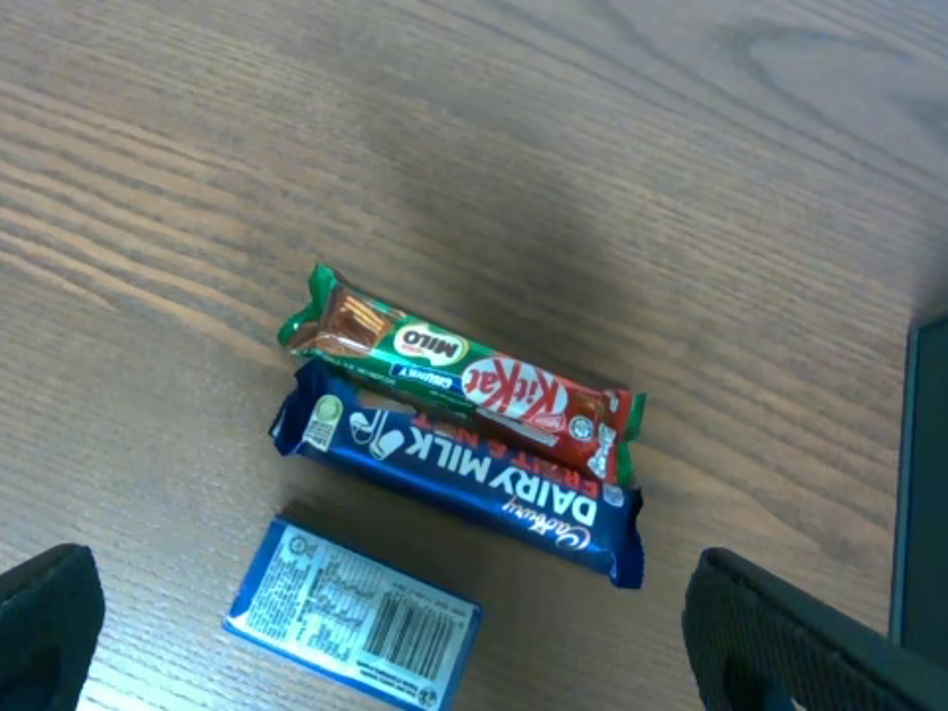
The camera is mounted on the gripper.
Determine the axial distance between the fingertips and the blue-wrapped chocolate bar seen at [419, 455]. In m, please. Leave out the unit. 0.119
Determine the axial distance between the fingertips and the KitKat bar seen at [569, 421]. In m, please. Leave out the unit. 0.131
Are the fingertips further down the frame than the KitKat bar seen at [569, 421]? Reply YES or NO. YES
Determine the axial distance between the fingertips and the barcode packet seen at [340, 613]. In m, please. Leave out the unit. 0.076
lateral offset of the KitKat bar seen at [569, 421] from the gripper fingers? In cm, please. 6.7 to the right
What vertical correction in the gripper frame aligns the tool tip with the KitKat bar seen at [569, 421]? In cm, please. 5.4 down
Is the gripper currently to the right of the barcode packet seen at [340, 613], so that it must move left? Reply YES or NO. YES
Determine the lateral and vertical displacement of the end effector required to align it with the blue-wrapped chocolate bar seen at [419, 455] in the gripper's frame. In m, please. 0.012 to the right and 0.060 down
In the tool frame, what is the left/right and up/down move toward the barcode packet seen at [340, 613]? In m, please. 0.015 to the left and 0.091 down
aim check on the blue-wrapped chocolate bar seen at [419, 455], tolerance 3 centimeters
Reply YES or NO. NO
